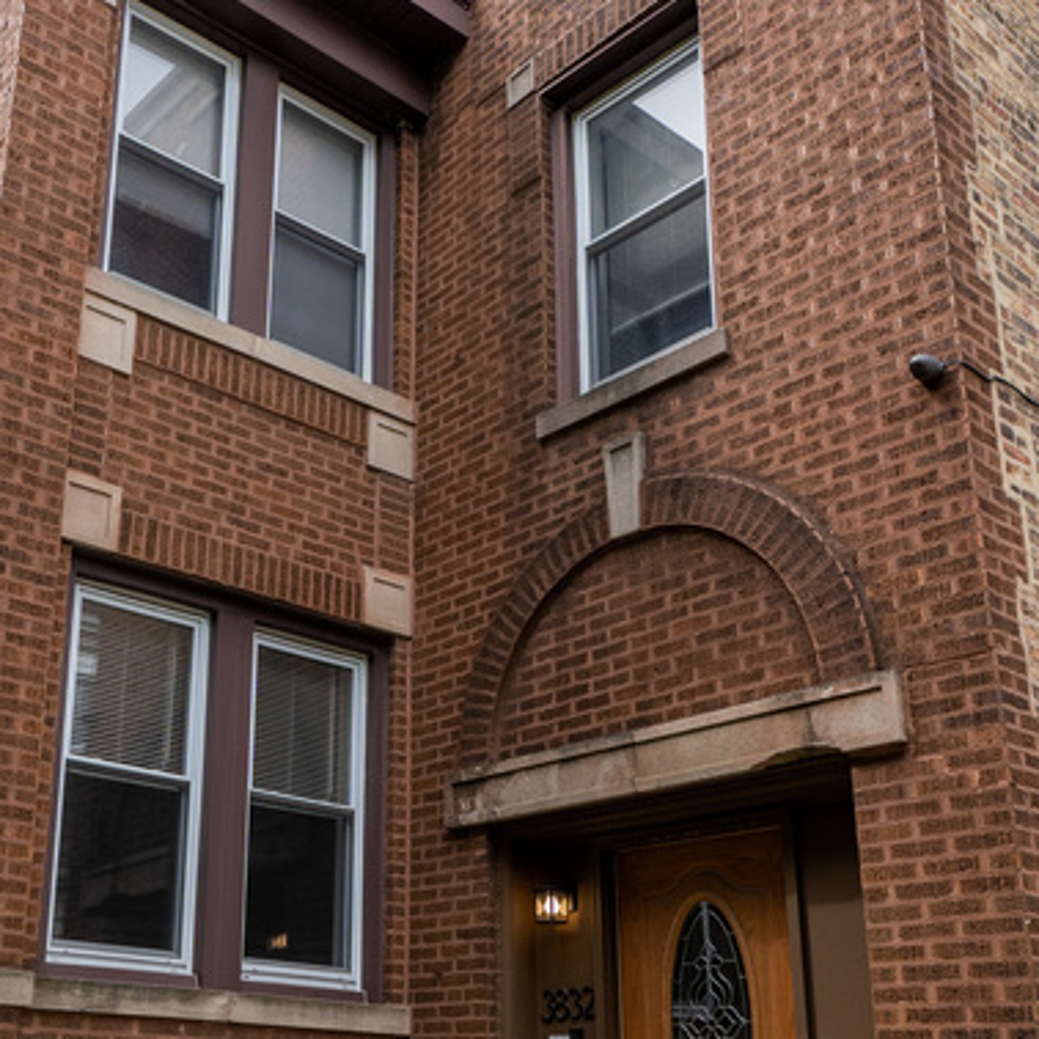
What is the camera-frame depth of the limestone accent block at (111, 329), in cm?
594.4
